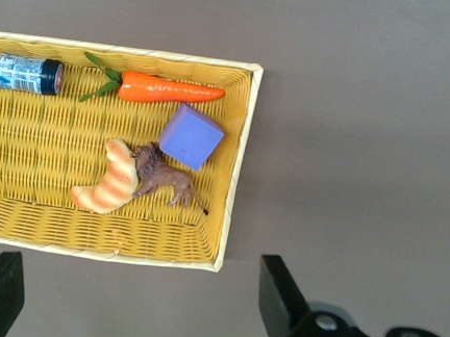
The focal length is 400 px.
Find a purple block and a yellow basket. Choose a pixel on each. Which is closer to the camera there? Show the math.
Purple block: pixel (192, 136), depth ≈ 53.0 cm
Yellow basket: pixel (22, 147), depth ≈ 58.9 cm
Compare the depths: 53.0 < 58.9
Closer: purple block
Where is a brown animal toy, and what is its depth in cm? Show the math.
Pixel: (154, 173)
Edges: (139, 175), (189, 174)
Span in pixels = √((189 − 139)² + (175 − 174)²) = 50 px
Real span ≈ 7.1 cm
Depth = focal length × real span / span in pixels = 400 × 7.1 / 50 = 56.8 cm
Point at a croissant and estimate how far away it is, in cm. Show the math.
Pixel: (103, 198)
Edges: (89, 210), (131, 154)
Span in pixels = √((131 − 89)² + (210 − 154)²) = 70 px
Real span ≈ 10.4 cm
Depth = focal length × real span / span in pixels = 400 × 10.4 / 70 = 59.4 cm
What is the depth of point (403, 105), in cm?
57.4
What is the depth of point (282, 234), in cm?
61.6
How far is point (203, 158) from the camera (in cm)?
53.5
